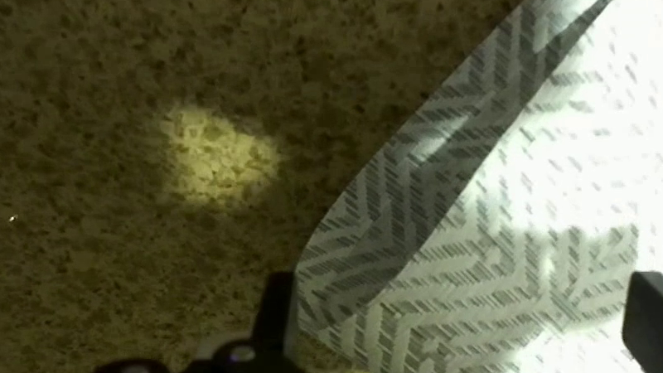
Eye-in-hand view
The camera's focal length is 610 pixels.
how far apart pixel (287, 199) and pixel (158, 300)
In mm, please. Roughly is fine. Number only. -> 78
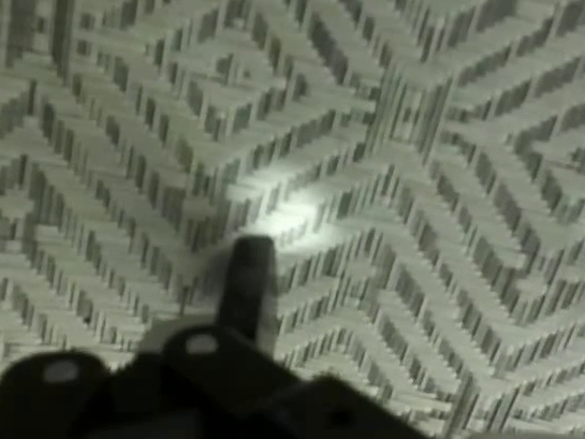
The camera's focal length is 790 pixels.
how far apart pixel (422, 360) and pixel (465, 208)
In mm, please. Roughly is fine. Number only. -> 36
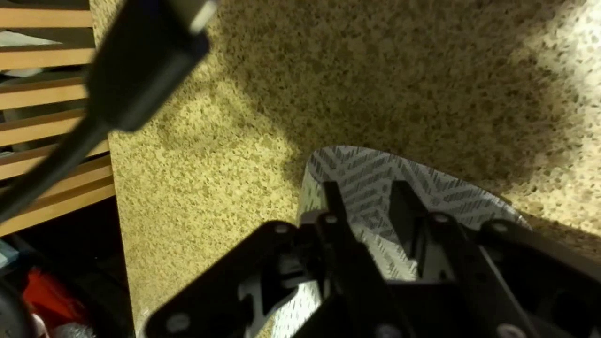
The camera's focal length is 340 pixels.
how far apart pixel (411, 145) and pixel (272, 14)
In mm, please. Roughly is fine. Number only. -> 129
